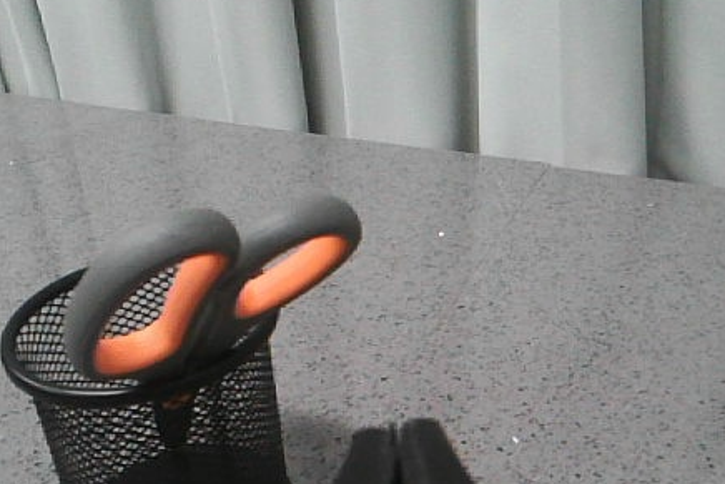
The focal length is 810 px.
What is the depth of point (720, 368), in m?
0.397
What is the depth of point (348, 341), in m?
0.425
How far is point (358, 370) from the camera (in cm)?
40.5
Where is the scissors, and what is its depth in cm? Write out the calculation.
Pixel: (233, 280)
Endpoints: (65, 344), (353, 212)
Size in pixels = √((353 - 65)² + (344 - 212)²) = 317 px
Physical size ≈ 8.4 cm
Distance = focal length · physical size / size in pixels = 810 · 8.4 / 317 = 21.5 cm
